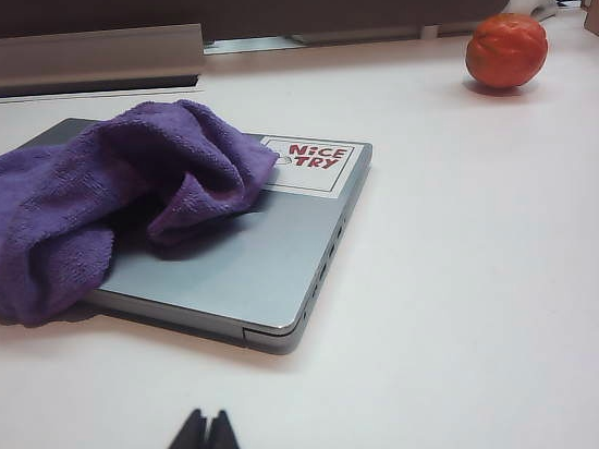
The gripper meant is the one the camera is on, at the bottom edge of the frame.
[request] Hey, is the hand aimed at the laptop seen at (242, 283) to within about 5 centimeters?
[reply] No.
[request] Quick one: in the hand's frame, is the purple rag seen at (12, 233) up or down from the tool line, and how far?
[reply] It's 6.0 centimeters down in the gripper's frame.
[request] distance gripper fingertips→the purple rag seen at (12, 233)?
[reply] 22.3 centimeters, roughly.
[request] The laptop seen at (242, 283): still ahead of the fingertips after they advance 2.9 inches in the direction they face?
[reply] Yes.
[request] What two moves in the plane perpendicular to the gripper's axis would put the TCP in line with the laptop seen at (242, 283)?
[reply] Go 0.3 centimeters left and 9.1 centimeters down.
